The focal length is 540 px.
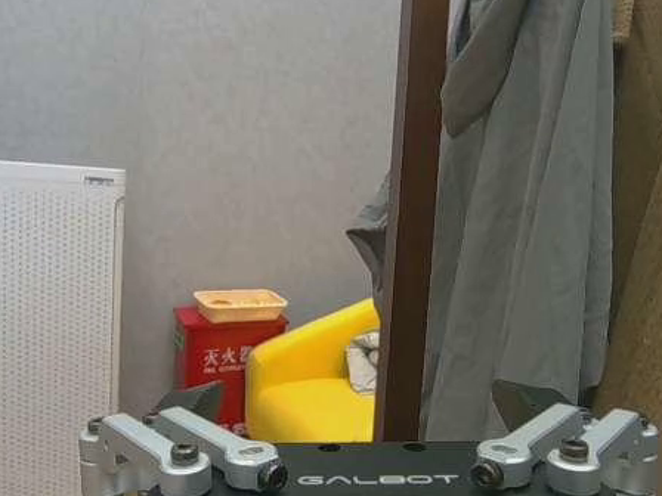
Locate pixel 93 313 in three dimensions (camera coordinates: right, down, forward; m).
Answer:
(-0.550, 0.153, 1.224)

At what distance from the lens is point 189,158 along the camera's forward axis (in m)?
1.62

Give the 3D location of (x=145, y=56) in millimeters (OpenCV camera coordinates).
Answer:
(-545, -562, 1552)

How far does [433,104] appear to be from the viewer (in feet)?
1.56

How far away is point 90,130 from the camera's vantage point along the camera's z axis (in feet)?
4.93

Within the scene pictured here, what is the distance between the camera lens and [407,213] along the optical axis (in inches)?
18.65

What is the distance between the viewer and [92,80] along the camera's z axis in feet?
4.92

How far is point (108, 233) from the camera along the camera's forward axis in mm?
1208

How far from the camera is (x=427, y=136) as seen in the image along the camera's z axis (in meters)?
0.48

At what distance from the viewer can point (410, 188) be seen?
474mm

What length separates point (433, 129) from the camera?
1.564 feet
